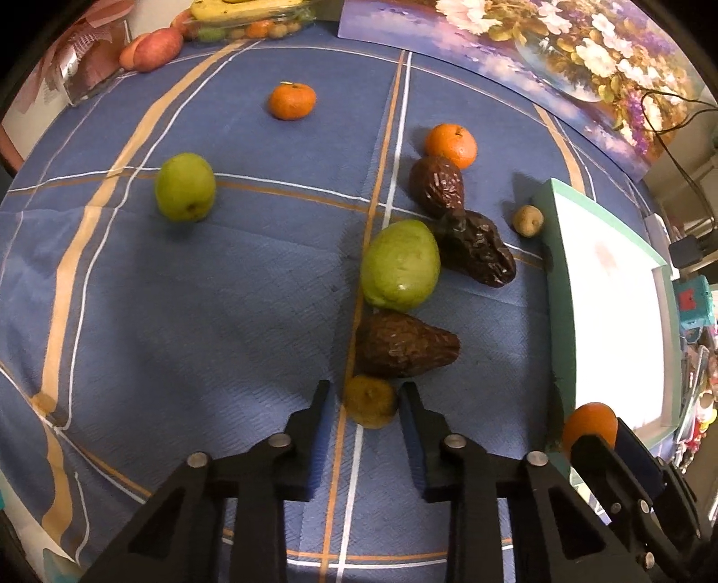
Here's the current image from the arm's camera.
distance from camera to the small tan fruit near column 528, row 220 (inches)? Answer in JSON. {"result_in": 6.4}
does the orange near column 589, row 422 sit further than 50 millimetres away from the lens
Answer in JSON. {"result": true}
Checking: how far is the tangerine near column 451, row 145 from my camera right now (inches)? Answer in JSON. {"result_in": 6.2}
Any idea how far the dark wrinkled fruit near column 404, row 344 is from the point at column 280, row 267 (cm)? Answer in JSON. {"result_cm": 7.8}
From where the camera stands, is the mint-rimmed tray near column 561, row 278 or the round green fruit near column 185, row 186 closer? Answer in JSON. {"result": "round green fruit"}
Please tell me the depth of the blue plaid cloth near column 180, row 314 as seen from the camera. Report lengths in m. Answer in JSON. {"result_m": 0.128}
